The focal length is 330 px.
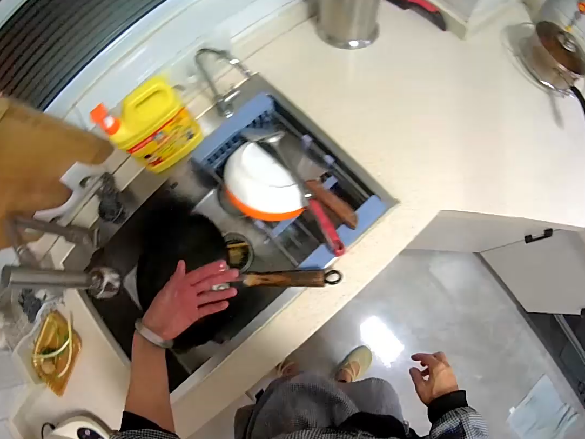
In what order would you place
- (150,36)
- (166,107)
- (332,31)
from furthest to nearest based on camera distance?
(332,31) > (150,36) > (166,107)

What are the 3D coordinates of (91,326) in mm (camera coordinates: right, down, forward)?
(-464, 232, 630)

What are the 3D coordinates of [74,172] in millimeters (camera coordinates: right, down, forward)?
(-418, -99, 535)

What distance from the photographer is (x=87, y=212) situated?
0.681 meters

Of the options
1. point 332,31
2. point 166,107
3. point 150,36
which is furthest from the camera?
point 332,31

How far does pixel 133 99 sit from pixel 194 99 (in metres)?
0.224

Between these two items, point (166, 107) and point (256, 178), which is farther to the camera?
point (256, 178)

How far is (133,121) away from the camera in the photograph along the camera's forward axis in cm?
52.2

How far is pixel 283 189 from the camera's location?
64.4 centimetres

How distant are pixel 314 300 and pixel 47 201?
0.591 meters

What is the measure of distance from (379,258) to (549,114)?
634 mm

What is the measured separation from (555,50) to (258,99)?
31.88 inches

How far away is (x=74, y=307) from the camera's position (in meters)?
0.649

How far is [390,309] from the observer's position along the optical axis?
1.369 m

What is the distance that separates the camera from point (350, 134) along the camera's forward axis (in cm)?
70.3

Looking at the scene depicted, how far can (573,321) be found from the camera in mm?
1354

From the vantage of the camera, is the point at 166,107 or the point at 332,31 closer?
the point at 166,107

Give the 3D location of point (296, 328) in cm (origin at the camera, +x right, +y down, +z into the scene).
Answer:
(0.6, 20.8, 61.3)

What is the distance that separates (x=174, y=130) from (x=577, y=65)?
1.004 meters

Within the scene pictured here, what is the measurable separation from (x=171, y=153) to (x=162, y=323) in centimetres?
36.5

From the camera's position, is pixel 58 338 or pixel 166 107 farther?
pixel 58 338

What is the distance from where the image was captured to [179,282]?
1.507 feet

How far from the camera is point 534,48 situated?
0.623 metres
